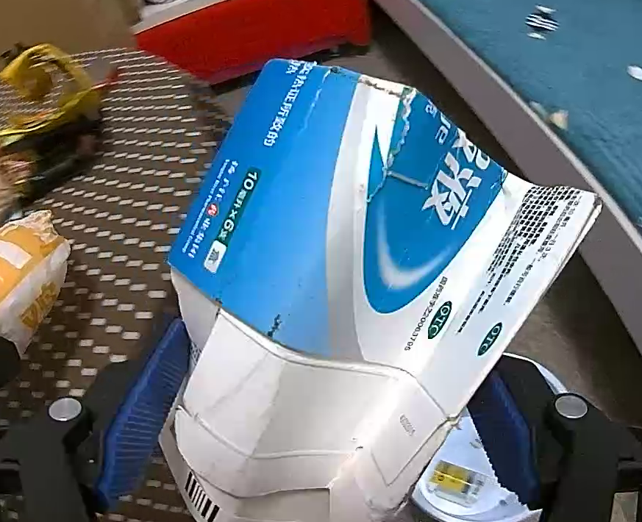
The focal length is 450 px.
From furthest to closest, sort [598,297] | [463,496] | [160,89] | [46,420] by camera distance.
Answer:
[598,297] > [463,496] > [160,89] > [46,420]

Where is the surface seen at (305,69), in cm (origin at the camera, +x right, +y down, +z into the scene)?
(-0.4, -4.4, 9.8)

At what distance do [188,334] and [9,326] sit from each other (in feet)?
0.321

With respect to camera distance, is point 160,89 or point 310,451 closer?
point 310,451

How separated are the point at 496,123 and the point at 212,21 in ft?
3.283

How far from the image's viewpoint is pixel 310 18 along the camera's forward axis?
137.1 centimetres

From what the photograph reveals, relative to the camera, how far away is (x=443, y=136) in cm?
9.3

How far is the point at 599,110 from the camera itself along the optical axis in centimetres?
58.2

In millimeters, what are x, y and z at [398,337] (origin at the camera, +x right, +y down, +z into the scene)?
(17, 17, 97)

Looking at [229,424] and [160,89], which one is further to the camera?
[160,89]

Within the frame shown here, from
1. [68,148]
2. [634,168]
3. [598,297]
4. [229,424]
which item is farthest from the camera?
[598,297]

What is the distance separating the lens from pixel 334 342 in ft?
0.302

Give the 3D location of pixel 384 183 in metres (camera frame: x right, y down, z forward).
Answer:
(0.013, -0.015, 0.089)

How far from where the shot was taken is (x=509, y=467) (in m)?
0.076

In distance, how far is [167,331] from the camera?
10.7 centimetres

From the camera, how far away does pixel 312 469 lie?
0.099 meters

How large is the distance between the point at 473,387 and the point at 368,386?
2.3 centimetres

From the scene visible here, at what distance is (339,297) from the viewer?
9.0 cm

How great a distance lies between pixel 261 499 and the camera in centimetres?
10.0

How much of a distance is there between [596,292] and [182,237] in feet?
3.234

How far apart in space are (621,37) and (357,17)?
0.954m

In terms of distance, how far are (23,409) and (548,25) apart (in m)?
0.997

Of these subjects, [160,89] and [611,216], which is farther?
[611,216]
